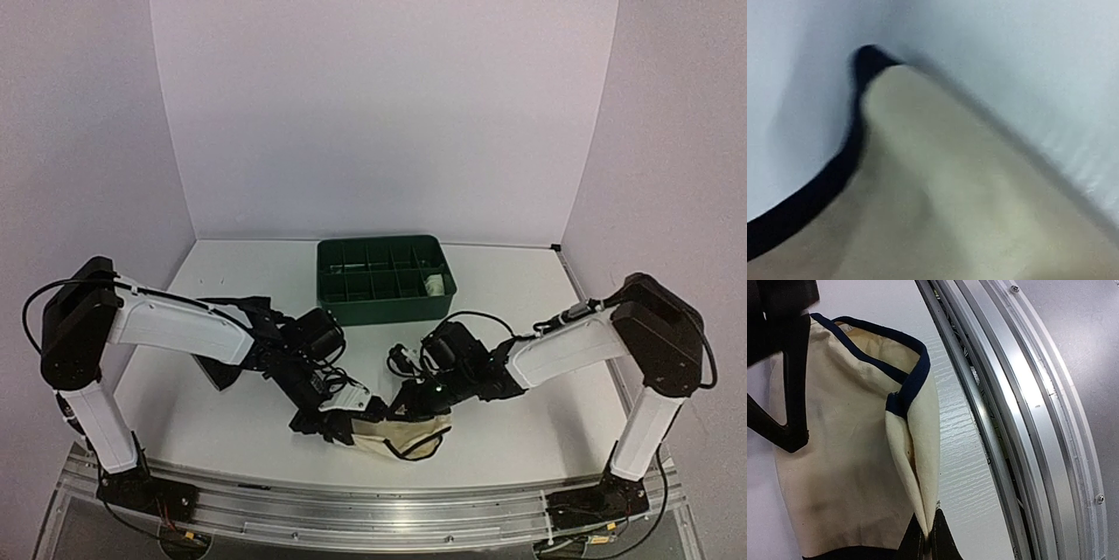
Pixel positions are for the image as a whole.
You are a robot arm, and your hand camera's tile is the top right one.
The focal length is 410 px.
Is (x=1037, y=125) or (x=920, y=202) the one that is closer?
(x=1037, y=125)

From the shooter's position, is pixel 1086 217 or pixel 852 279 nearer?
pixel 1086 217

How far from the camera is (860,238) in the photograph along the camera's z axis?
0.156 m

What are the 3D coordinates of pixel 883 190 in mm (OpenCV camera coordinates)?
(-19, 19, 152)

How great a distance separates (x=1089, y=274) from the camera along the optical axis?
0.325 feet

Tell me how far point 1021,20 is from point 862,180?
0.277 ft

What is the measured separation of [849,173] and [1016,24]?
0.284ft

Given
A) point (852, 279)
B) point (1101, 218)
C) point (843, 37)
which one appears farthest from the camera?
point (843, 37)

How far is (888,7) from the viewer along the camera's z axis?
0.160m

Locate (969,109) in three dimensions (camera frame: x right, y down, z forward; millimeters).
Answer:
(12, -10, 131)

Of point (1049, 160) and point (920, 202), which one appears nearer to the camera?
point (1049, 160)

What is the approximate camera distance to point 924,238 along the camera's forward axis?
139mm

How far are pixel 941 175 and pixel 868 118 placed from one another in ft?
0.129

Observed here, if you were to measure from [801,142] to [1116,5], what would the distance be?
16.1 centimetres

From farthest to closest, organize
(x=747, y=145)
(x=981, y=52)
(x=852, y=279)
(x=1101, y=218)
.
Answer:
(x=747, y=145), (x=852, y=279), (x=981, y=52), (x=1101, y=218)

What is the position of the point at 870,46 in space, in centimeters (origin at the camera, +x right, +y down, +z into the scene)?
(-2.6, -3.8, 16.5)

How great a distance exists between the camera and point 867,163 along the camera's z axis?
0.157 metres

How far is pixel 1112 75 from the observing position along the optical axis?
0.100 meters

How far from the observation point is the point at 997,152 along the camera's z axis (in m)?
0.121

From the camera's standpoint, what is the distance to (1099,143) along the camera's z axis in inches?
4.03

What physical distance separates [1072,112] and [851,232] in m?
0.098

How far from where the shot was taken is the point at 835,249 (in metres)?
0.160

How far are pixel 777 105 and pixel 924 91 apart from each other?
4.75 inches
